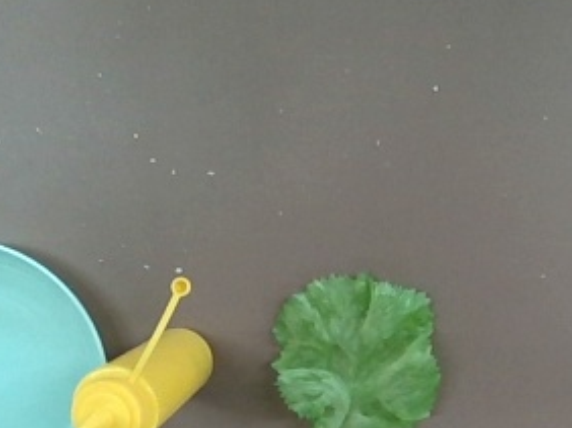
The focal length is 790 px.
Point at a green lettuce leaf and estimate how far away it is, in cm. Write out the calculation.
Pixel: (358, 372)
Endpoints: (281, 389), (438, 372)
Apparent size = sqrt((438 - 281)**2 + (389 - 372)**2) = 158 px
Physical size ~ 10.9 cm
Distance from the camera = focal length * physical size / apparent size = 790 * 10.9 / 158 = 54.5 cm
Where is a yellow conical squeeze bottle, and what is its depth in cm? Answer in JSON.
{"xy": [132, 392], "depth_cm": 41.2}
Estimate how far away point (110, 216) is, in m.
0.55
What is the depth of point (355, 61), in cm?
52.6
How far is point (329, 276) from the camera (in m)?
0.55
